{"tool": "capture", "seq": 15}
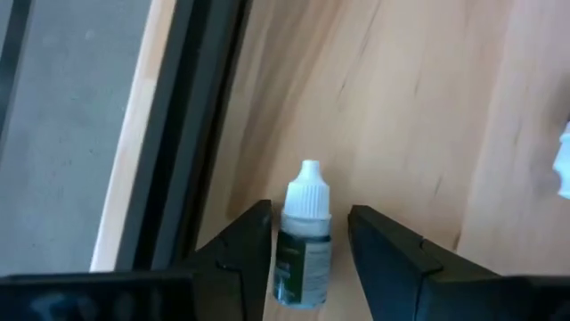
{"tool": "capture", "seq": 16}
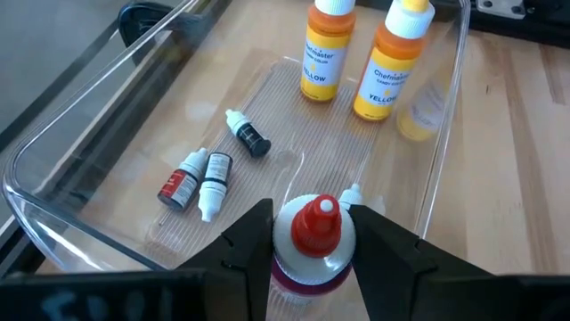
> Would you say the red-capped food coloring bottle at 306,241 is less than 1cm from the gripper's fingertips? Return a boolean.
False
